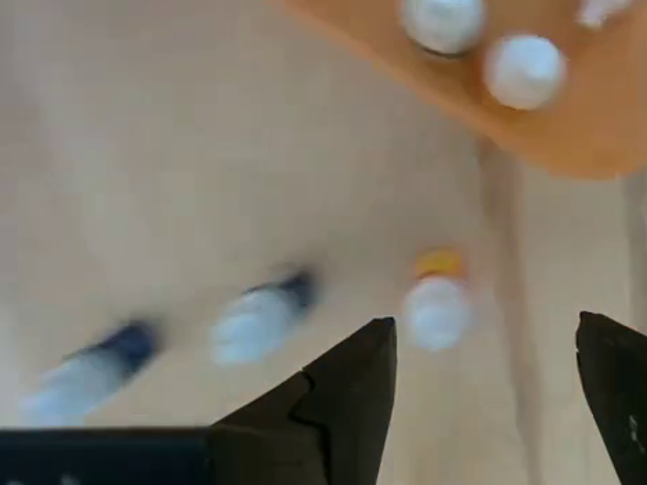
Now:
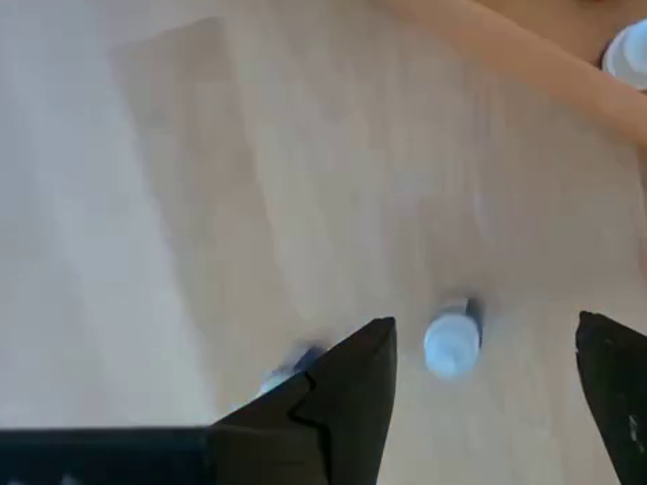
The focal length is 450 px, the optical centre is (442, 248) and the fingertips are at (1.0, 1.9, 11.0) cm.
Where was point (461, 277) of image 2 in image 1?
[290, 248]
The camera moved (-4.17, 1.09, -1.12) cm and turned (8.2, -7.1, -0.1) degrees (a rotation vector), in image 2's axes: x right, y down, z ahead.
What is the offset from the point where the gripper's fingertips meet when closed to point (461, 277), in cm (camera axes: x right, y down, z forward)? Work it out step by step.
In image 1: (290, 248)
Lens distortion: small
Without the rotation = (290, 248) rotated by (-8.2, 7.1, 0.1) degrees = (349, 312)
Shift in x = 349 - 461 = -112 px
Pixels from centre = 349 - 442 = -93 px
Depth = (focal length × move right - pixels from centre × move ahead) / shift = (450 × (-4.17) - (-93) × (-1.12)) / (-112) = (-1876.5 - 104.16) / (-112) = -1980.66 / (-112) = 17.7 cm
Right of the camera = (x - centre x) × depth / focal length = (461 - 442) × 17.7 / 450 = 0.7 cm
Down from the camera = (y - centre y) × depth / focal length = (277 - 248) × 17.7 / 450 = 1.1 cm
Offset = (right, down, depth) - fingertips = (0.7, 1.1, 17.7) - (1.0, 1.9, 11.0) = (-0.3, -0.8, 6.7) cm
Between the fingers? no
